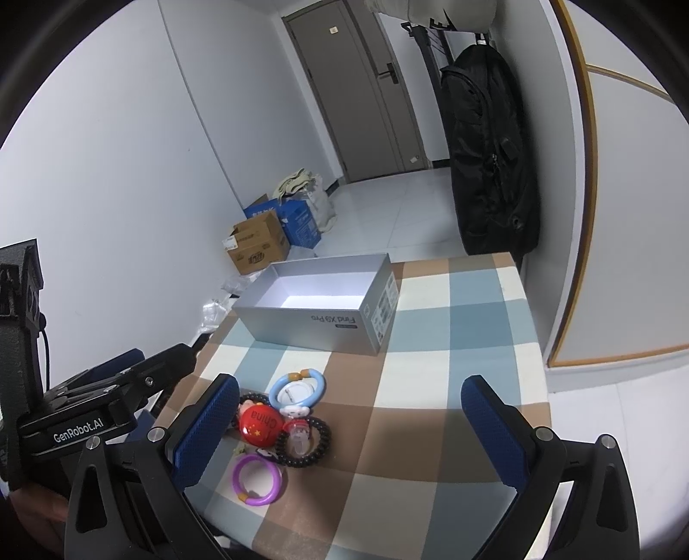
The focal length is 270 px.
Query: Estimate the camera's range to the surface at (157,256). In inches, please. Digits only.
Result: 35.1
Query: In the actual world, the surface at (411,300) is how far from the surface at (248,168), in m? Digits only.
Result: 1.527
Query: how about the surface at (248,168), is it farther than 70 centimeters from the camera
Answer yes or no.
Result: Yes.
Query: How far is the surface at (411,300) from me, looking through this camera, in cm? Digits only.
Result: 31.3
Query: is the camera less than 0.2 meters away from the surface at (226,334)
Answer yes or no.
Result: No.
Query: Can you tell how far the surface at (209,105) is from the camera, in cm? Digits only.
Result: 103.7
